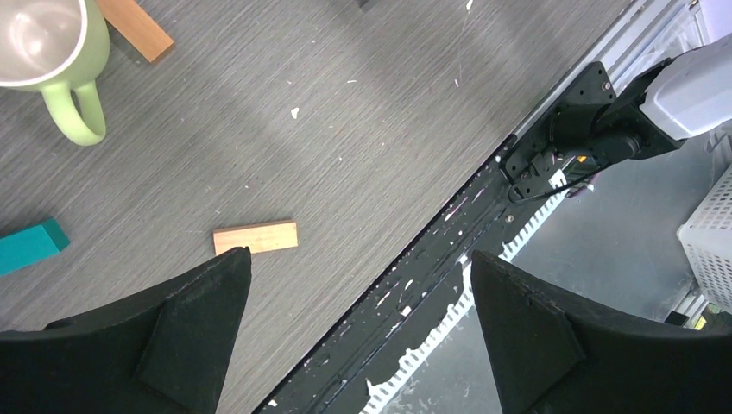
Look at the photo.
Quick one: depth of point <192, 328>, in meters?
0.099 meters.

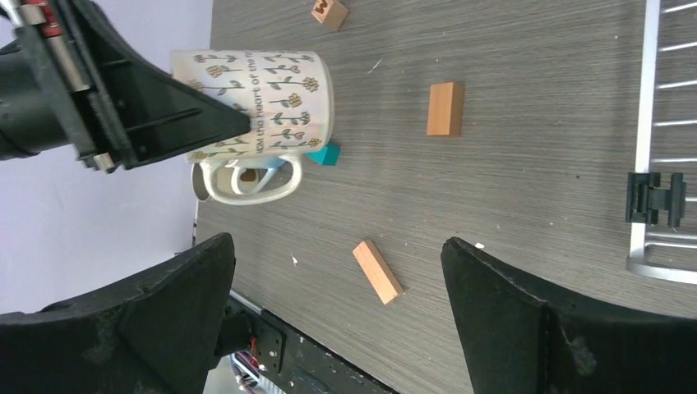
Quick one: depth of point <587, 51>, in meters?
0.283 meters.

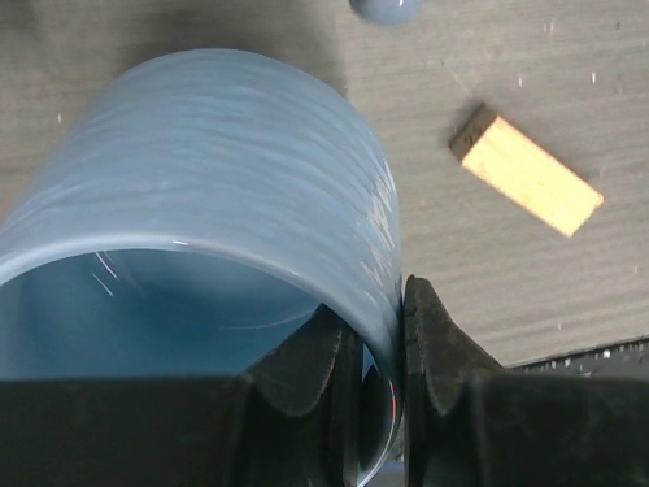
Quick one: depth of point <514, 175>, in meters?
0.230 meters.

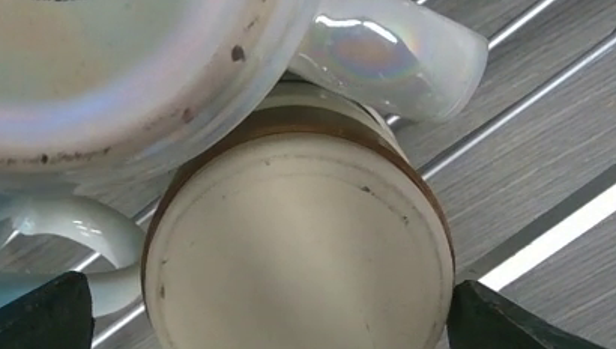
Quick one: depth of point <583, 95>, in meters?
0.262 meters.

